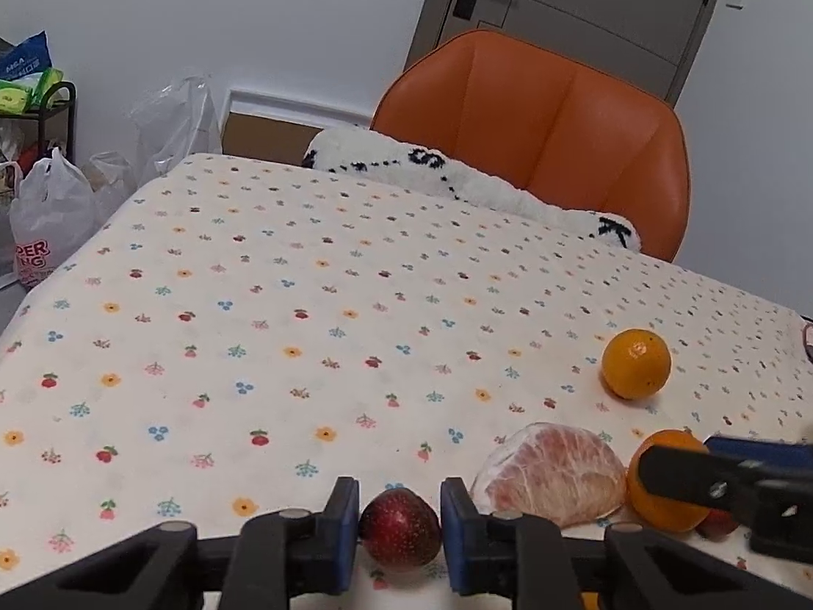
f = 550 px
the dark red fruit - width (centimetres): 2.3
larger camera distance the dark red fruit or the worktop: worktop
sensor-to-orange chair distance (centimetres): 76.7
